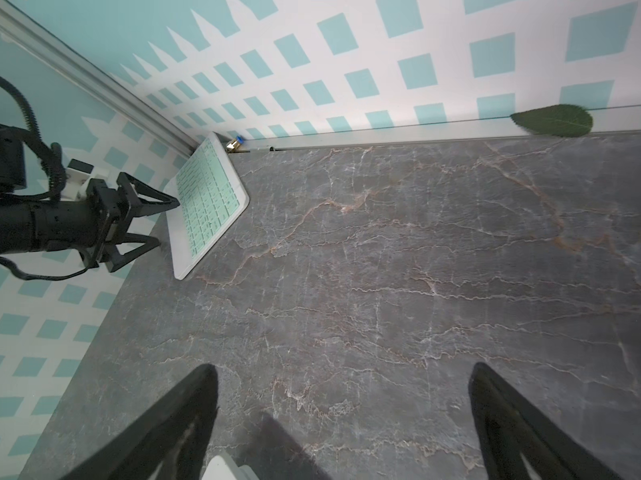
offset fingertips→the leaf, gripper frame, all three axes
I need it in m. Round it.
0.18 m right, 0.07 m up and 0.17 m forward.

